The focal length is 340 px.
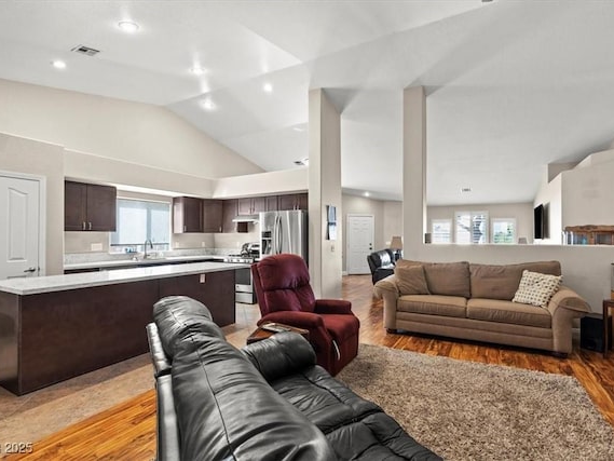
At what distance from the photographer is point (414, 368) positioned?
3.11 metres

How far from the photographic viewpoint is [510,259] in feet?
14.6

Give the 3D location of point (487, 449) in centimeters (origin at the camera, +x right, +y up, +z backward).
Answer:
(105, -127, -194)

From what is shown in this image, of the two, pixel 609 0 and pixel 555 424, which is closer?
pixel 555 424

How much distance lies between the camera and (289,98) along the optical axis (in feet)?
18.4

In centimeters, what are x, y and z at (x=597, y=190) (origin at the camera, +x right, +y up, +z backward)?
(507, 70, -576)

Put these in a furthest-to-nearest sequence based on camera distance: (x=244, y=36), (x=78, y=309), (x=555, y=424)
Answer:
(x=244, y=36), (x=78, y=309), (x=555, y=424)

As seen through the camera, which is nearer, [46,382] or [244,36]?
[46,382]

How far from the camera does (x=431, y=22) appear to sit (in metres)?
3.56

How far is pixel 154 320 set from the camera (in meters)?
1.66

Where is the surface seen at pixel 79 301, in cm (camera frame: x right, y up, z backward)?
(-204, -64, -312)

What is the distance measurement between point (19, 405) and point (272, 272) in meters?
2.13

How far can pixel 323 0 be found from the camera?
3180 millimetres

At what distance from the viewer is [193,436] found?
0.73 metres

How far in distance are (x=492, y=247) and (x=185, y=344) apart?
448 cm

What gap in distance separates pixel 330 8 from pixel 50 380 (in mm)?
4195

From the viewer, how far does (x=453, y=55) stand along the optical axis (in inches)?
162

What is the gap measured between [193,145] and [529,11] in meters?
6.02

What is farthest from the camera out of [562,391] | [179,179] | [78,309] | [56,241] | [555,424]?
[179,179]

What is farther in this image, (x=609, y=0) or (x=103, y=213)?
(x=103, y=213)

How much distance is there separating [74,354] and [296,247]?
3.21 m

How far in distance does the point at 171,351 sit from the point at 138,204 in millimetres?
6067

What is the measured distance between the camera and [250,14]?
339 centimetres
